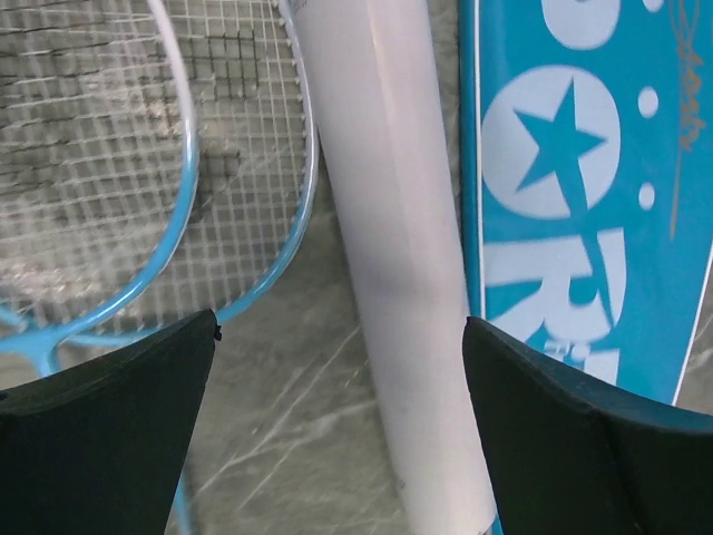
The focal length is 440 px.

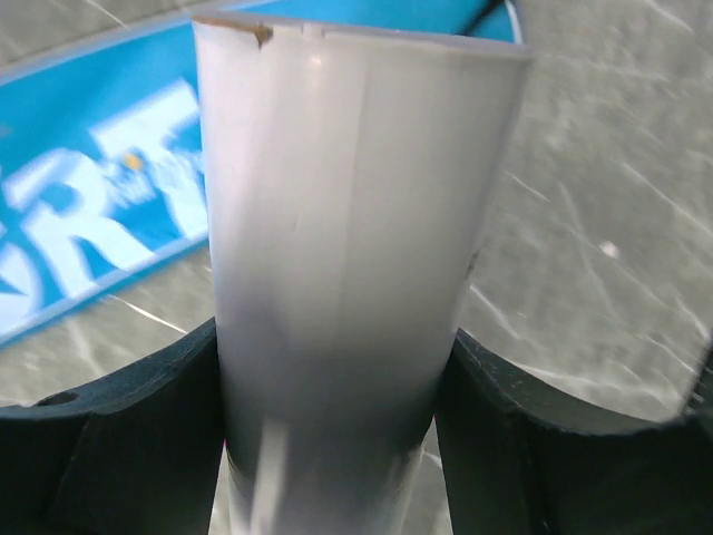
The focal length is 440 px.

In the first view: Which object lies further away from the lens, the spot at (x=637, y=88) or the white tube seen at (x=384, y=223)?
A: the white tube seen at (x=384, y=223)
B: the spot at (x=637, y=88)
B
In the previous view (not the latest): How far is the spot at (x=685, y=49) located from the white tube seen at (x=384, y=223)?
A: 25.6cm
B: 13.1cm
A
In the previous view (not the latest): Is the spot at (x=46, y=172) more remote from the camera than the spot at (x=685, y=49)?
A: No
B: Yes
A
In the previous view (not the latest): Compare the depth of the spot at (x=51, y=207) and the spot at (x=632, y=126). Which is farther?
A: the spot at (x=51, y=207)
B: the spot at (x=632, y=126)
B
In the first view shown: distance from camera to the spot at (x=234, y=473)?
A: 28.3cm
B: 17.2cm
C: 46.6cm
A
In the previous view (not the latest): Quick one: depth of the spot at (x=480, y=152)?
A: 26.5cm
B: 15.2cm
A
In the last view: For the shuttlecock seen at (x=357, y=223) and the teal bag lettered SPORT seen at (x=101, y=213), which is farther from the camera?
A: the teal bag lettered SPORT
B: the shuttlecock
A
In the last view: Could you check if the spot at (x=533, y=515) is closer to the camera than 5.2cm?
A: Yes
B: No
B
